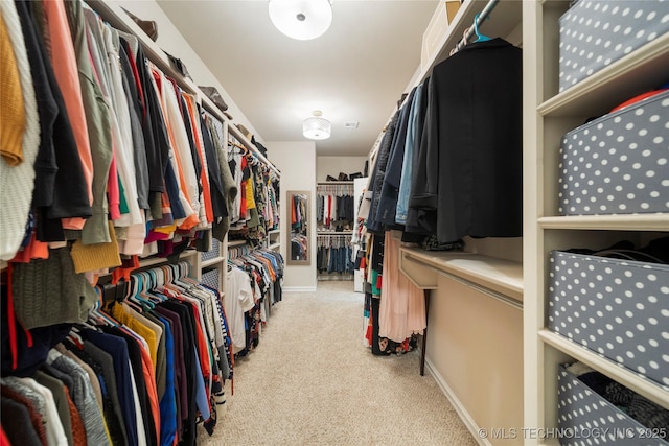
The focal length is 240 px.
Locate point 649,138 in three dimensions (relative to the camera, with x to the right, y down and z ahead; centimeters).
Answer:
(58, -15, 43)

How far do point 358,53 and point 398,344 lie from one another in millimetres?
2520

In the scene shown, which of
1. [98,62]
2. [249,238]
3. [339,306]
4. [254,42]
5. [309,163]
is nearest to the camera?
[98,62]

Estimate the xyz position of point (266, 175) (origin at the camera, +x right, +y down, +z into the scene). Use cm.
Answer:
(-83, -57, 285)

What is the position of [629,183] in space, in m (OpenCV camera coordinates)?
(0.58, -0.08, 0.46)

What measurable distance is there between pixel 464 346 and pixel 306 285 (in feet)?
9.75

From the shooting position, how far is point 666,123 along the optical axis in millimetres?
412

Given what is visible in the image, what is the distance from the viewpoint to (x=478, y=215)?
0.79 meters

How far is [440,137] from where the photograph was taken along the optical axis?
84 centimetres

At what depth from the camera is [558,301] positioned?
0.59 meters

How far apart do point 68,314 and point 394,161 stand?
4.01 ft

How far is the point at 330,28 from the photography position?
67.7 inches

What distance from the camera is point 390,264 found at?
1.81 m

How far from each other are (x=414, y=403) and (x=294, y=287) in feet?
9.29

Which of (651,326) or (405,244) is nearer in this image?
(651,326)

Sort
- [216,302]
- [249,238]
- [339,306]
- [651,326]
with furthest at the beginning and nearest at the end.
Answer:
[339,306]
[249,238]
[216,302]
[651,326]

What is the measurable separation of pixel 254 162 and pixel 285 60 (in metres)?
0.94

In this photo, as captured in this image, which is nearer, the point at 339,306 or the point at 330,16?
the point at 330,16

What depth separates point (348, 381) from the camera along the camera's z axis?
1.74 meters

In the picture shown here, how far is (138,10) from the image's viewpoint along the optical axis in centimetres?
138

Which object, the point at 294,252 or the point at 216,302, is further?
the point at 294,252

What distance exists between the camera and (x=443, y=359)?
167 cm

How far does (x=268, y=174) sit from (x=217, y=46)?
133 centimetres
